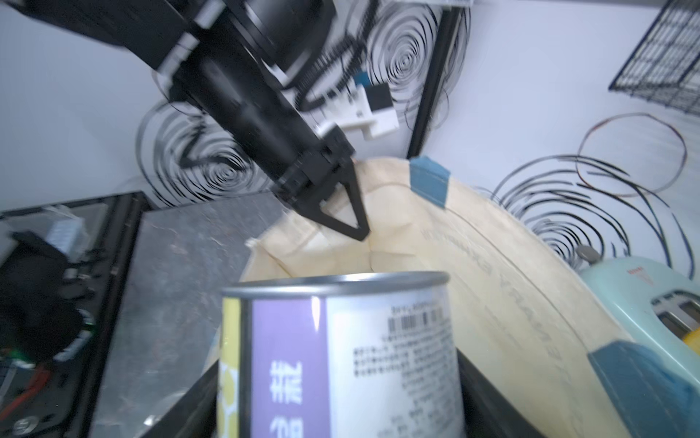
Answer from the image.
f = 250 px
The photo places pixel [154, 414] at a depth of 28.1 cm.
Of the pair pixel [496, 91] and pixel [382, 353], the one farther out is pixel [496, 91].
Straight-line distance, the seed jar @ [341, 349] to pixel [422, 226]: 22.2 cm.
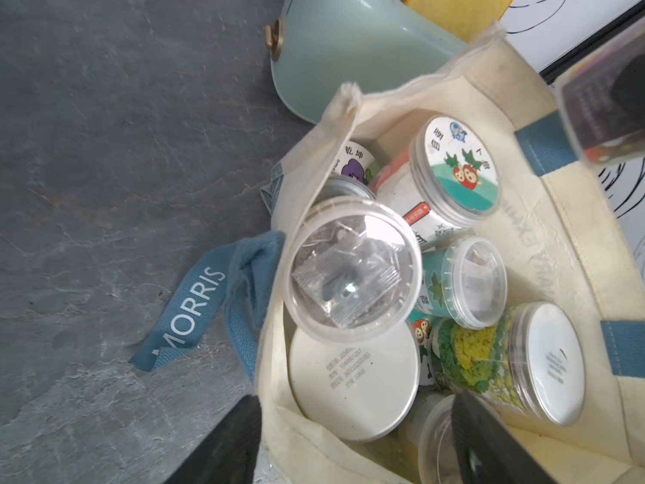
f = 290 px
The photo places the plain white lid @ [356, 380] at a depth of 17.6 cm.
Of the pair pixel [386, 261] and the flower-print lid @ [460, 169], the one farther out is the flower-print lid @ [460, 169].
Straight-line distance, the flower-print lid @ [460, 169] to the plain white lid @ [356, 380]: 15.5 cm.
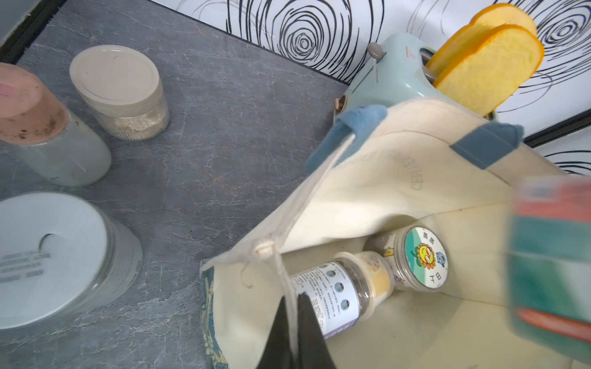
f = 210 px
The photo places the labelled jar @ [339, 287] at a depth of 20.7 cm.
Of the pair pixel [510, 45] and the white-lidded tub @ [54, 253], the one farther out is pixel [510, 45].
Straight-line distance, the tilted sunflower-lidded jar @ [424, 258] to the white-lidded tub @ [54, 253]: 33.9 cm.
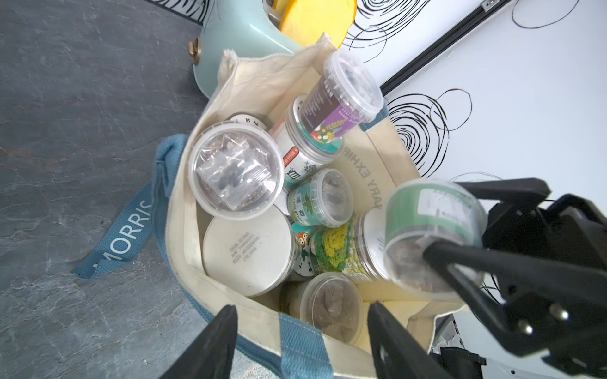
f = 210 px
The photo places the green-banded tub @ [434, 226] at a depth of 15.4 cm.
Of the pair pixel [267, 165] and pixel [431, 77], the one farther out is pixel [431, 77].
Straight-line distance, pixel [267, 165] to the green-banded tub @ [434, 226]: 12.9 cm.
